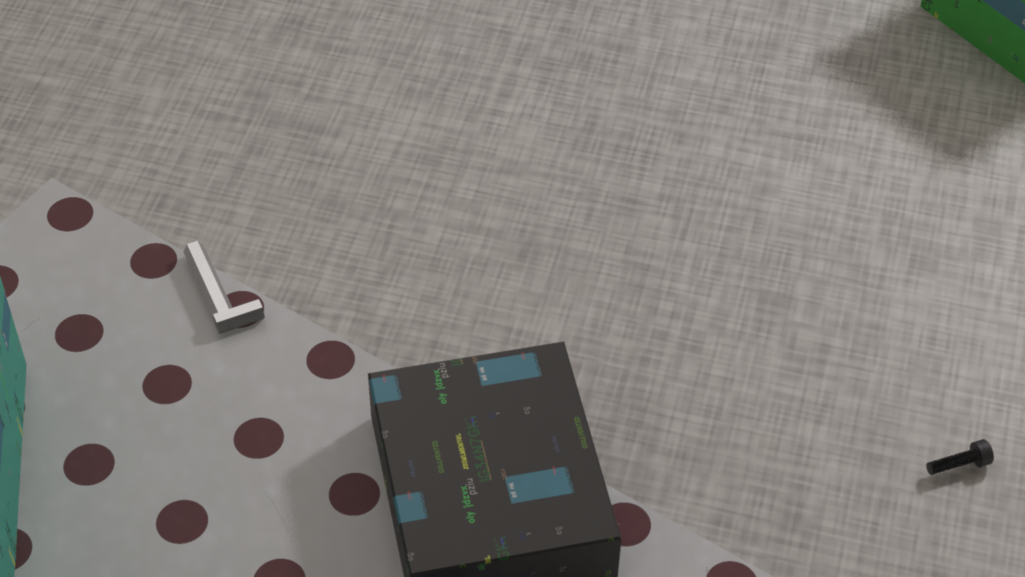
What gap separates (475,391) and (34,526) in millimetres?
163

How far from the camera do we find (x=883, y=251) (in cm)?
77.7

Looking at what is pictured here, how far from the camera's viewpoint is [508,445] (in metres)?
0.68

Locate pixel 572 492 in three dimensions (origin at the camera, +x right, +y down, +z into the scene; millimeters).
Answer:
(20, 70, 668)

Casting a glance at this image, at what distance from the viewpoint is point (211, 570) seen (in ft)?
2.23

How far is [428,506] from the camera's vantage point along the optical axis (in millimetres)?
664

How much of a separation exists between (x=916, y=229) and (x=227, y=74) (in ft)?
0.97

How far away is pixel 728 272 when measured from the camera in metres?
0.77

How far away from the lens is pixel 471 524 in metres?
0.66

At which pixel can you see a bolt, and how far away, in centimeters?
(974, 454), 70.7 centimeters

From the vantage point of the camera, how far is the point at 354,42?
0.85 metres

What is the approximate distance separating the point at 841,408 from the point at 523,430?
12.7 cm

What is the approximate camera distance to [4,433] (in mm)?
679

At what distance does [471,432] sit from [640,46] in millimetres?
239

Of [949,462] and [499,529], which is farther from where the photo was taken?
[949,462]

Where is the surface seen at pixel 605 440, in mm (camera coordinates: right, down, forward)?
(34, 56, 718)

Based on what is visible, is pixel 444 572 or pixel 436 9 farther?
pixel 436 9

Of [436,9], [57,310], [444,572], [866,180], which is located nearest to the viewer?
[444,572]
